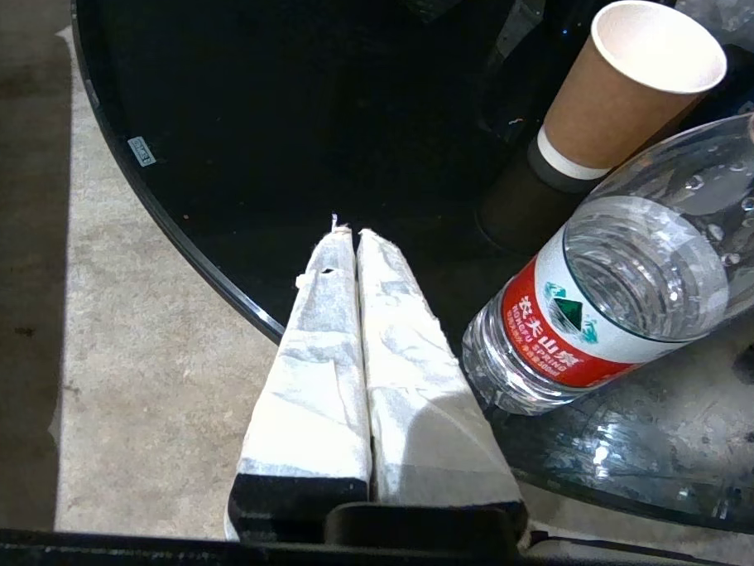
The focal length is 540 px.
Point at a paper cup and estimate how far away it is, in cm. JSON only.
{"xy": [650, 63], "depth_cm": 32.6}
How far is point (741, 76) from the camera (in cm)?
45.6
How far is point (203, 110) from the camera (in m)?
0.378
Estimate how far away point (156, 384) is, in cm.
71.6
